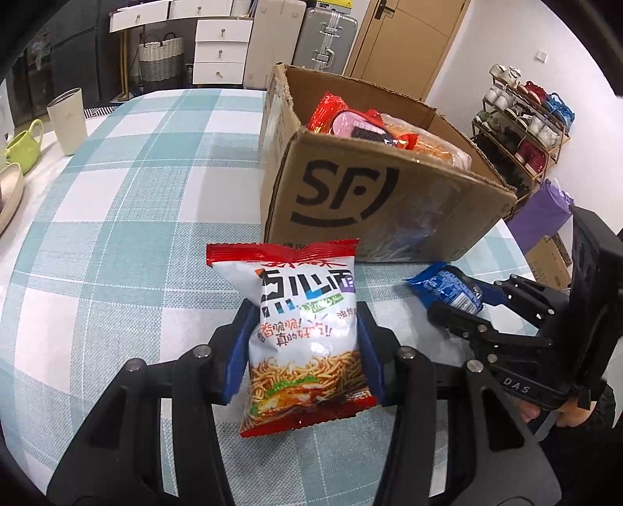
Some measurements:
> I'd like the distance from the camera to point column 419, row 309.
The photo places point column 419, row 309 at a depth of 22.7 cm.
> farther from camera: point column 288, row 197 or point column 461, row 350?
Of point column 288, row 197 and point column 461, row 350, the camera is farther from point column 461, row 350.
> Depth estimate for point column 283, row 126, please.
Point column 283, row 126 has a depth from the camera of 14.1 cm.
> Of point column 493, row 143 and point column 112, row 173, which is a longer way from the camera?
Of point column 493, row 143 and point column 112, row 173, the camera is farther from point column 493, row 143.
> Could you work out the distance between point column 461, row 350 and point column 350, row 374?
In the real scene, point column 461, row 350 and point column 350, row 374 are separated by 20.3 cm, point to point.
